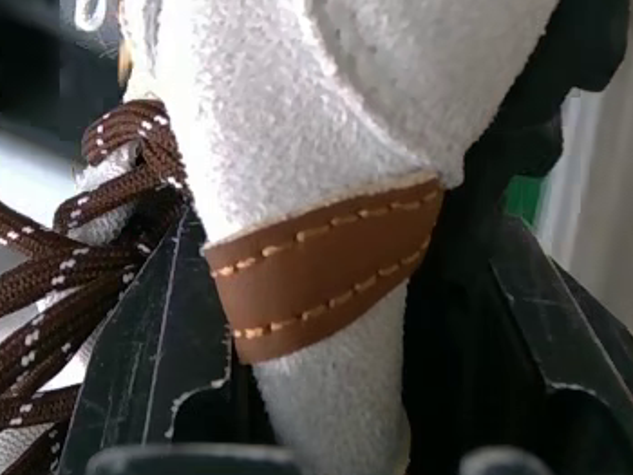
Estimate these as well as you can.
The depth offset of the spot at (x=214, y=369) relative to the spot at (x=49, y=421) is -1.4 inches.
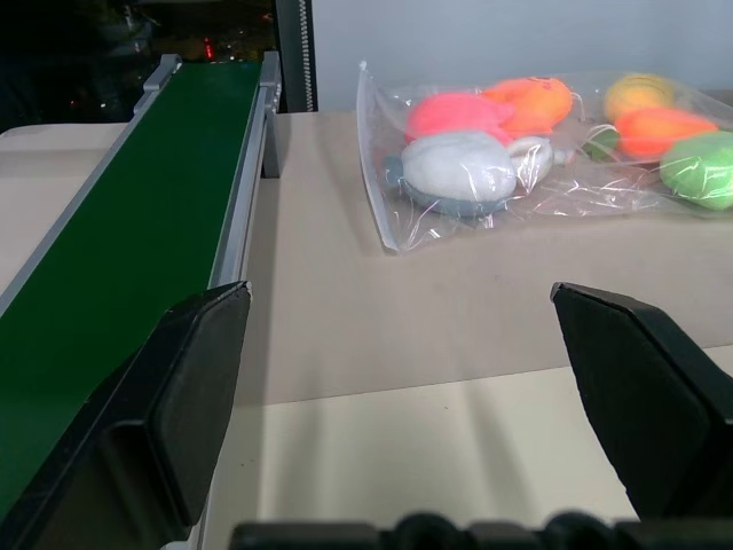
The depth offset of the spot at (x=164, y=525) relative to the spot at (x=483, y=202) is -9.6 inches.
